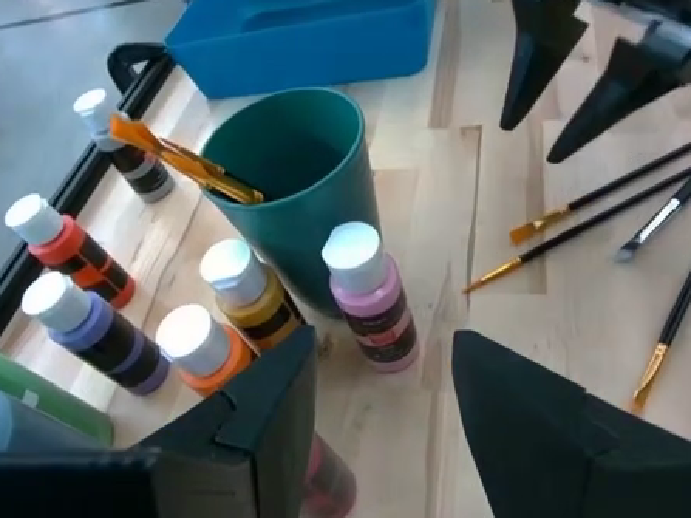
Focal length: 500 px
Input: On which side of the teal cup seen at x=289, y=146 does the gripper appear in the picture, right or left?
A. right B. left
Output: A.
Input: Select right or left: which side of the teal cup seen at x=289, y=146 is the thin brush seen at x=549, y=243 on in the image?
A. left B. right
Output: B.
Input: Which vertical direction in the image leads the gripper toward the teal cup seen at x=289, y=146?
A. down B. up
Output: B.
Input: In the image, is the thin brush seen at x=549, y=243 up or down from the teal cup seen at x=289, y=146?
A. up B. down
Output: B.
Input: Would the fingertips go beyond being level with the thin brush seen at x=549, y=243 if the gripper moved 4 inches the way it points?
A. Yes B. No
Output: B.
